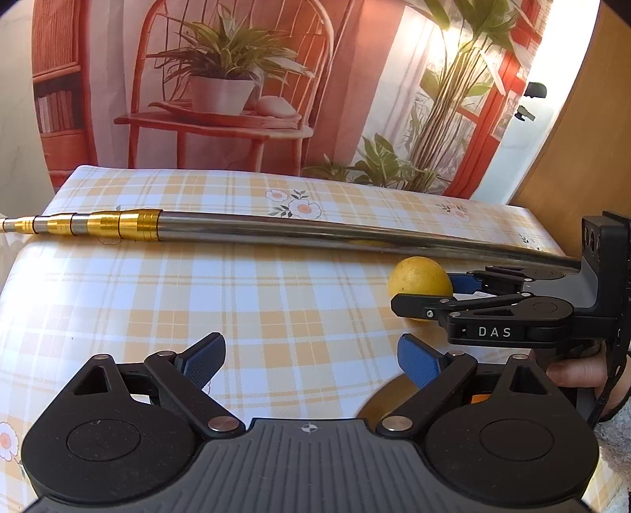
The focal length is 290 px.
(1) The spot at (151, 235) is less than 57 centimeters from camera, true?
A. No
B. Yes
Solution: B. Yes
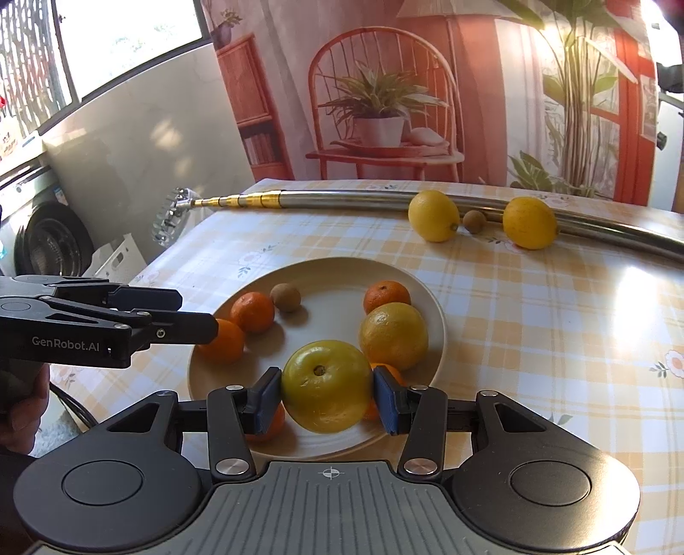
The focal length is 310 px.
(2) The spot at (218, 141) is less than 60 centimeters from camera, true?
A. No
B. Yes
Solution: A. No
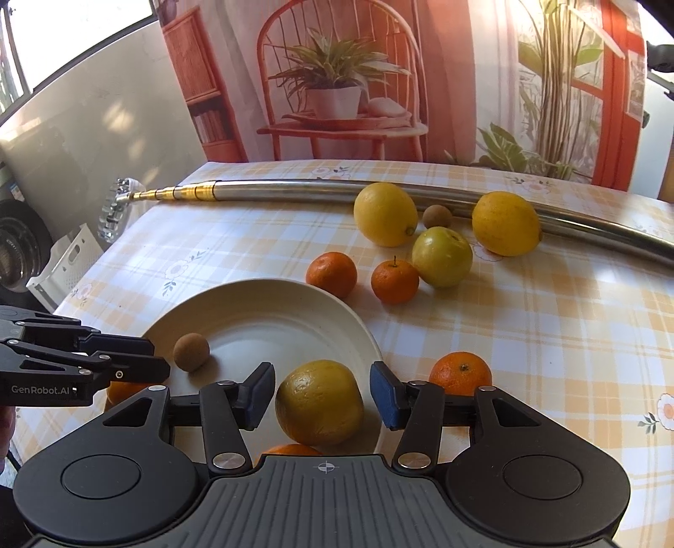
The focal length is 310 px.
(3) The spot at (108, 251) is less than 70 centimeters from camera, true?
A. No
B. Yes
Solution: B. Yes
